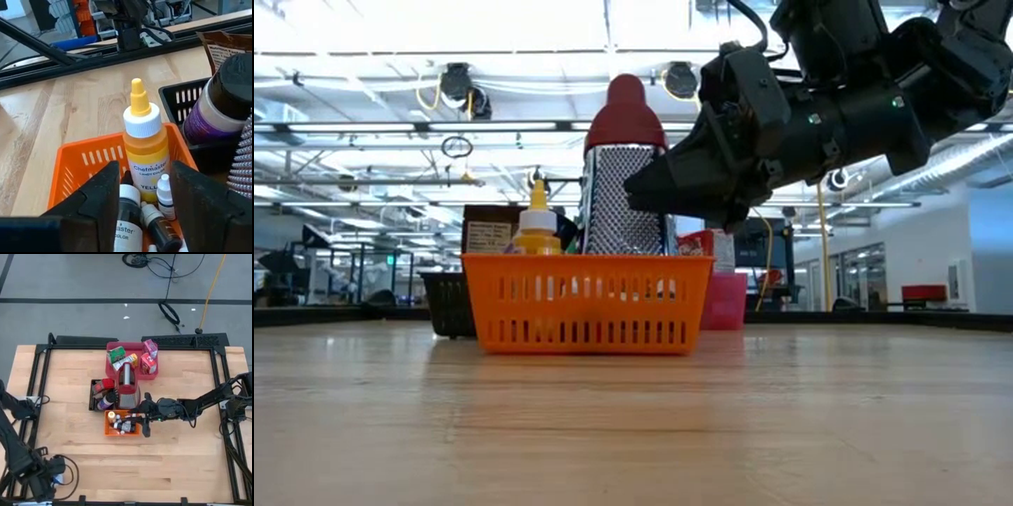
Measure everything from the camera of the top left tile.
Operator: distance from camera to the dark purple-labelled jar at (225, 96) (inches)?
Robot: I'd say 6.4 inches.
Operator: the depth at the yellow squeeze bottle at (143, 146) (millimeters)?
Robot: It's 171 millimeters away.
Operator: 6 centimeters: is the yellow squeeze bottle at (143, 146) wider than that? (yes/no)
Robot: no
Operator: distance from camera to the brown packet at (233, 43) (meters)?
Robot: About 0.198 meters.
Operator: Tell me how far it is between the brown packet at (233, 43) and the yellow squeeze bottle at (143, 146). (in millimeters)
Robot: Somewhere around 121 millimeters.
